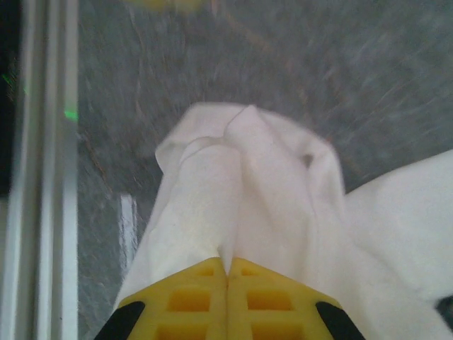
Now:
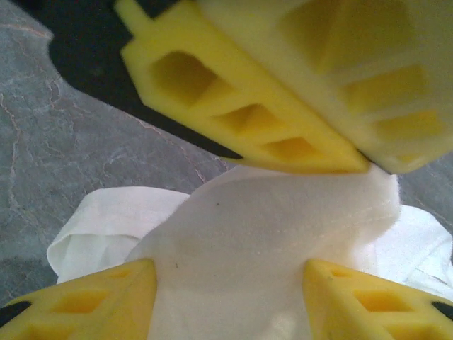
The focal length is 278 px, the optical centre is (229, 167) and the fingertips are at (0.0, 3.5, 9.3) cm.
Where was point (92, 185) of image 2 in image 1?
[196, 98]
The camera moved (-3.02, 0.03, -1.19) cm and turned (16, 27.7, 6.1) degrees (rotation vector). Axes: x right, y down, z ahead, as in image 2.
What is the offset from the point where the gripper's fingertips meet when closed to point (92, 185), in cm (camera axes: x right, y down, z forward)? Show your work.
Match in image 1: (196, 98)
Lens distortion: small
With the camera's turn undone = (196, 98) rotated by (-16, -27.7, -6.1) degrees = (37, 185)
Shift in x = 37 - 92 = -55 px
Pixels from centre = 37 - 229 = -192 px
Depth = (focal length * move right - pixels from centre * move ahead) / shift = (278 * (-3.02) - (-192) * (-1.19)) / (-55) = (-839.56 - 228.48) / (-55) = -1068.04 / (-55) = 19.4 cm
Right of the camera = (x - centre x) * depth / focal length = (92 - 229) * 19.4 / 278 = -9.6 cm
Down from the camera = (y - centre y) * depth / focal length = (185 - 167) * 19.4 / 278 = 1.3 cm
Offset = (right, down, depth) - fingertips = (-9.6, 1.3, 19.4) - (0.0, 3.5, 9.3) = (-9.6, -2.2, 10.1) cm
Between the fingers? no
